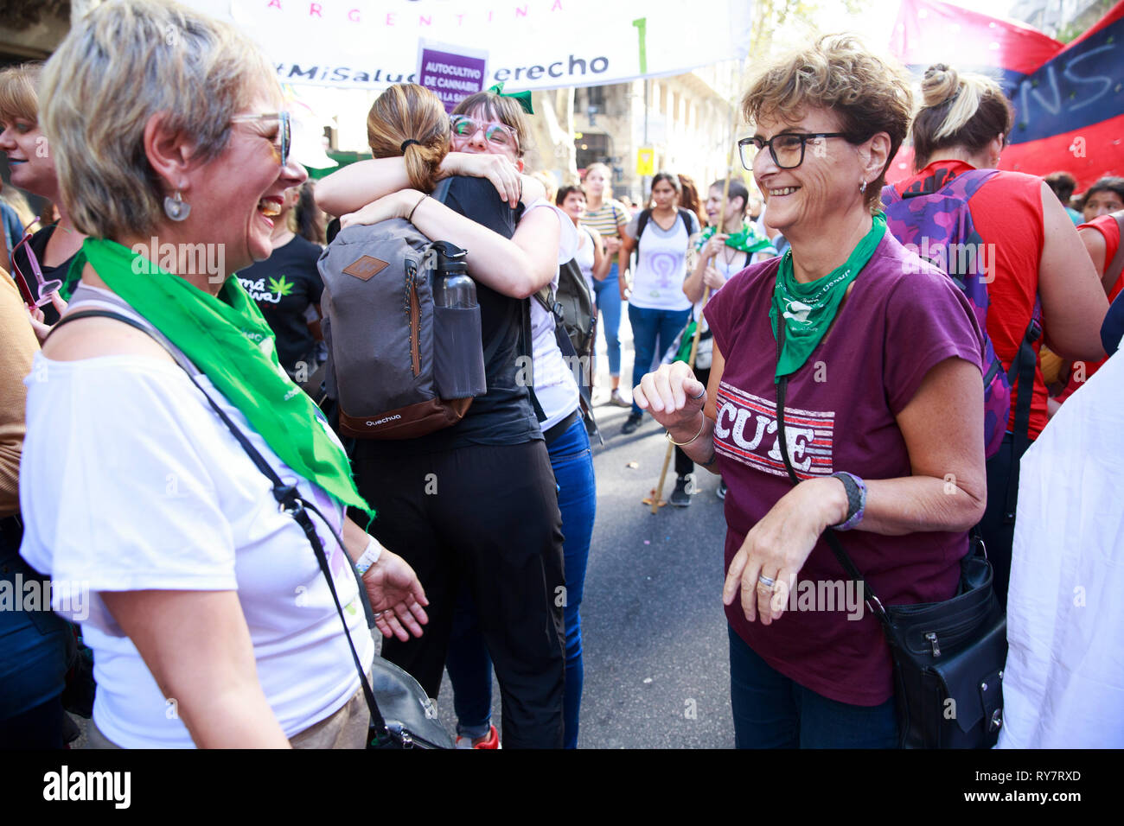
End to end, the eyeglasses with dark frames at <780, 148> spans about 15 cm.
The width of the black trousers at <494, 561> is 35 cm.
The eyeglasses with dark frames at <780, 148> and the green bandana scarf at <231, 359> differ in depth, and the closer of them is the green bandana scarf.
